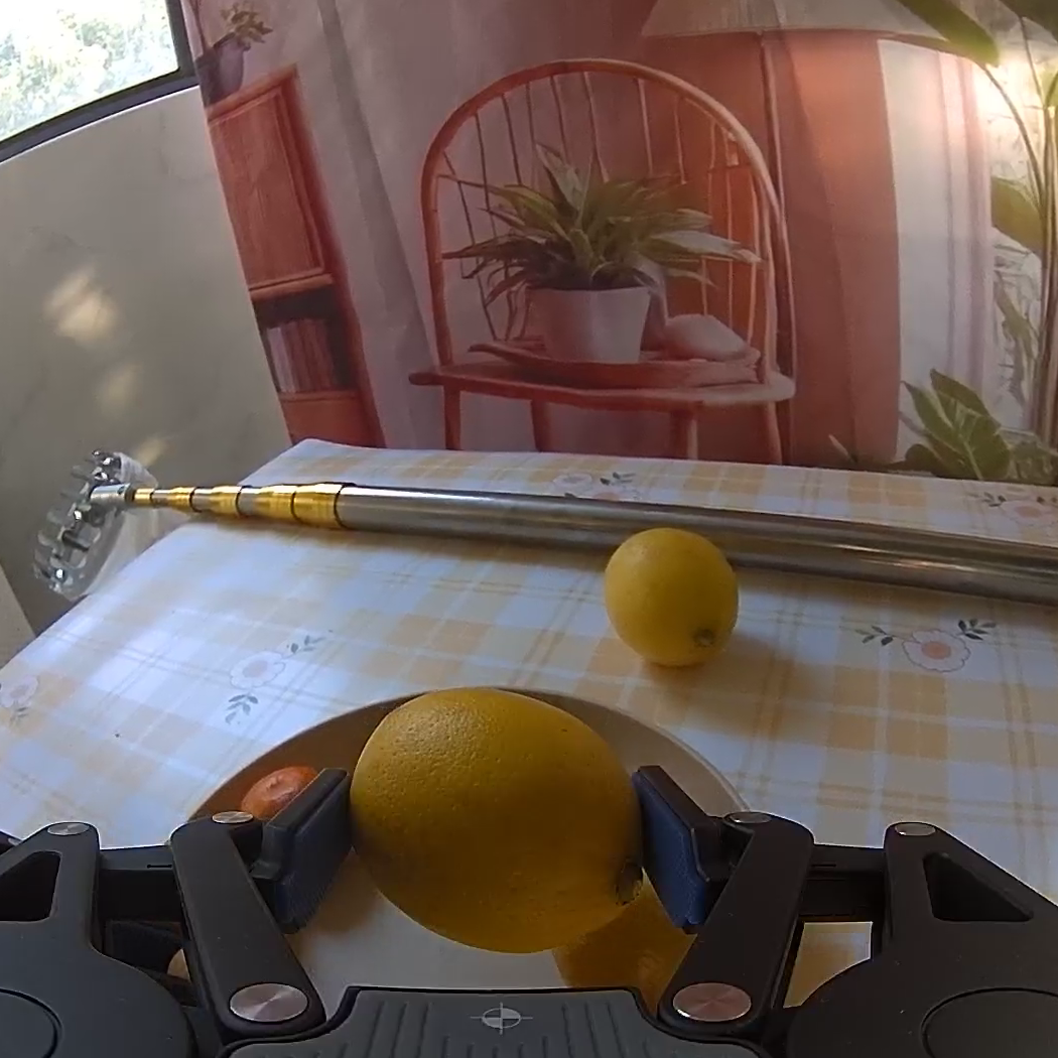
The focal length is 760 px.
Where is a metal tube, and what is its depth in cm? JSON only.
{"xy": [804, 544], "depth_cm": 34.3}
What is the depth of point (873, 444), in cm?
69.9
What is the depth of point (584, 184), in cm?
68.9
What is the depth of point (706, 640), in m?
0.293
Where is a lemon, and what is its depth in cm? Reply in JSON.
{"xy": [496, 817], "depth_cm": 11.7}
